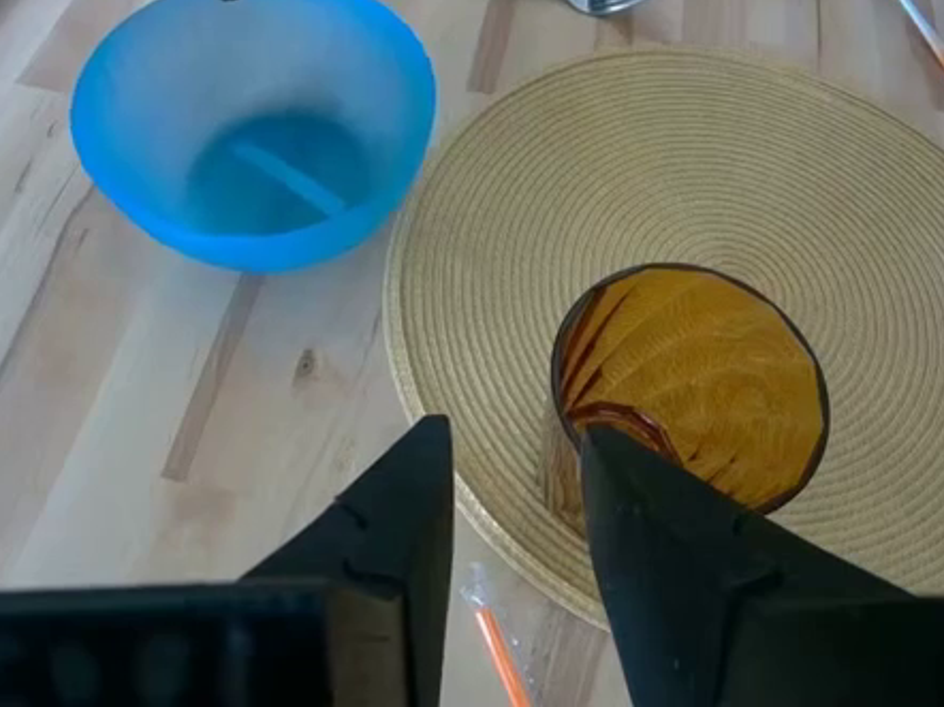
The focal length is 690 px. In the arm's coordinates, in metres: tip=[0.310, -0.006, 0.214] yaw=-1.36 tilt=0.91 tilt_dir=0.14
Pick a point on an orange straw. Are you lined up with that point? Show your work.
Orange straw: at (488, 622)
Going straight down, the gripper lands at: (445, 649)
Offset right in the image ≈ 0.020 m
Offset up in the image ≈ 0.012 m
Image right, in the arm's axes = (cos(yaw), sin(yaw)) = (cos(-1.36), sin(-1.36)) = (0.209, -0.978)
Image up, in the arm's axes = (-sin(yaw), cos(yaw)) = (0.978, 0.209)
Move = offset right · image right + offset up · image up = 0.020 · (0.209, -0.978) + 0.012 · (0.978, 0.209) = (0.016, -0.017) m
Target = tip + move = (0.310, -0.006) + (0.016, -0.017) = (0.326, -0.023) m
Distance to move = √(0.016² + (-0.017)²) = 0.023 m
Lined up (within 0.02 m)? 0.023 ≥ 0.02, so no
